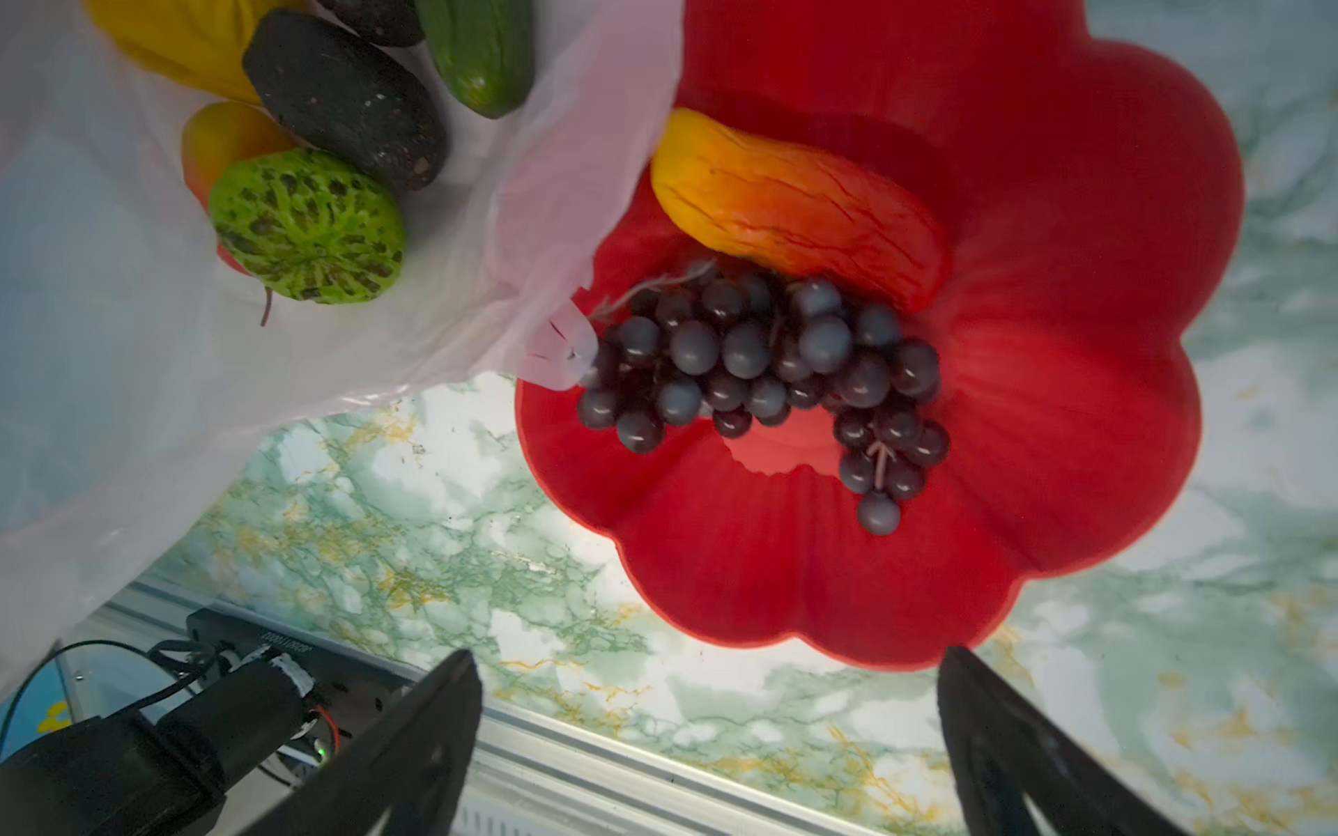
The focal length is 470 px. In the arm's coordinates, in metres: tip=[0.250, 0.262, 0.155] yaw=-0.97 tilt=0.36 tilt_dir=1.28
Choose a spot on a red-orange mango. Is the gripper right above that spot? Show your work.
Red-orange mango: pixel (796, 201)
Going straight down, the gripper lands at: (765, 462)
Offset right in the picture ~ 0.011 m
Offset up in the picture ~ 0.105 m
Picture right, in the arm's axes = (cos(yaw), sin(yaw)) = (cos(-0.97), sin(-0.97)) = (0.565, -0.825)
Picture up, in the arm's axes = (-sin(yaw), cos(yaw)) = (0.825, 0.565)
Move = offset right * picture right + offset up * picture up = 0.011 * (0.565, -0.825) + 0.105 * (0.825, 0.565) = (0.093, 0.050) m
Goal = tip + move = (0.250, 0.262) + (0.093, 0.050) = (0.343, 0.312) m
Length of the move = sqrt(0.093**2 + 0.050**2) = 0.106 m
Lined up (within 0.02 m)? 0.106 >= 0.02, so no
